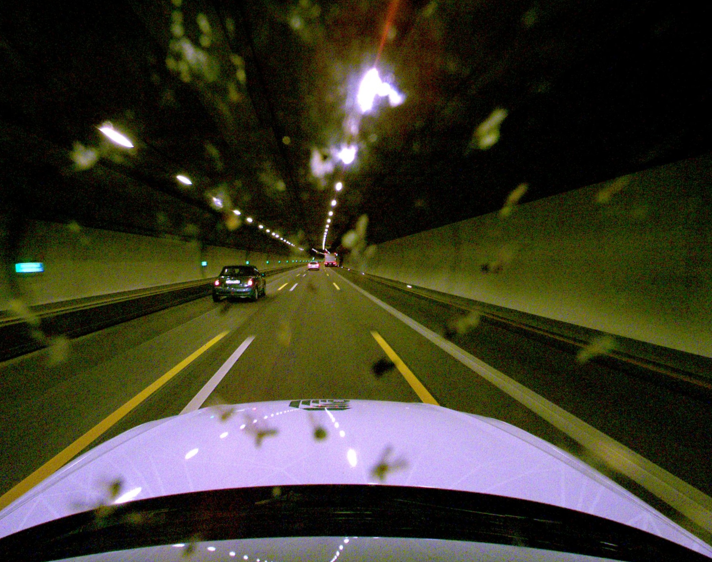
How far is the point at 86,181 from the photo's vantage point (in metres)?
12.8

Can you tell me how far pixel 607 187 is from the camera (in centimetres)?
787

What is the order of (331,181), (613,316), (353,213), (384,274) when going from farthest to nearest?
(384,274), (353,213), (331,181), (613,316)

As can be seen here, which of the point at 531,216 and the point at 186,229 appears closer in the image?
the point at 531,216

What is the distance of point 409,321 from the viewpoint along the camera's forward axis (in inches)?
369

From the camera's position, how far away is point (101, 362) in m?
5.41

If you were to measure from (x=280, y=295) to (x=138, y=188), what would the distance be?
776 centimetres

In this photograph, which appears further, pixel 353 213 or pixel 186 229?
pixel 353 213

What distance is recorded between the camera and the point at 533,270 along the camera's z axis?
10.6m

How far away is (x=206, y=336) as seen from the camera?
7.41 m

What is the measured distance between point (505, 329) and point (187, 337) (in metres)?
6.67

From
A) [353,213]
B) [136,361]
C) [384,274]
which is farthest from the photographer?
[384,274]

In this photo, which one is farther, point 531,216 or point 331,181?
point 331,181

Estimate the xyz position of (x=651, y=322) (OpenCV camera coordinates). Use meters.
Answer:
(4.92, 0.66, 6.95)

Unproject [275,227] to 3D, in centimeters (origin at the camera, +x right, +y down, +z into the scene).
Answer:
(-884, -572, 3906)

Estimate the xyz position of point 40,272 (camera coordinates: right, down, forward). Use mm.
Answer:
(-11320, -287, 12082)

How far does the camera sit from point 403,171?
15173 millimetres

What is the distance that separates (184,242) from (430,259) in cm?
1760

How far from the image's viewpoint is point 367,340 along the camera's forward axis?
7.15 meters

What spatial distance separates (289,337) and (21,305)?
10217 millimetres

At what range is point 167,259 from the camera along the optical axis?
23.3 metres

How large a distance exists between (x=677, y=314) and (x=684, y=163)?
2.33 metres

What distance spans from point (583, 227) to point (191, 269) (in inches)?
1034
